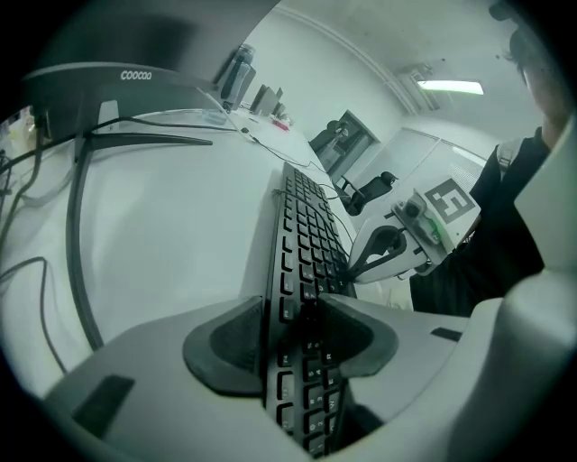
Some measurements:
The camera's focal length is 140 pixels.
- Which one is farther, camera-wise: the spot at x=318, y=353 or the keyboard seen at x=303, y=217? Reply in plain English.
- Of the spot at x=318, y=353 and the keyboard seen at x=303, y=217, the one farther from the camera is the keyboard seen at x=303, y=217.
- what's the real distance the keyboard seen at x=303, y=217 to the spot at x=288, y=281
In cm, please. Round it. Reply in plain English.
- The direct distance between the keyboard seen at x=303, y=217 and the spot at x=288, y=281 works out to 10 cm.
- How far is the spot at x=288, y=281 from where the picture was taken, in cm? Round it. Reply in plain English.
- In this image, the depth of the spot at x=288, y=281 is roughly 11 cm.
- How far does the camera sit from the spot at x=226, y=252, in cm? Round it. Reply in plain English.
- The depth of the spot at x=226, y=252 is 12 cm.
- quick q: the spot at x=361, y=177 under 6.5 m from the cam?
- Yes.
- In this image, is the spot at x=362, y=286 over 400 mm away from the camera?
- No.
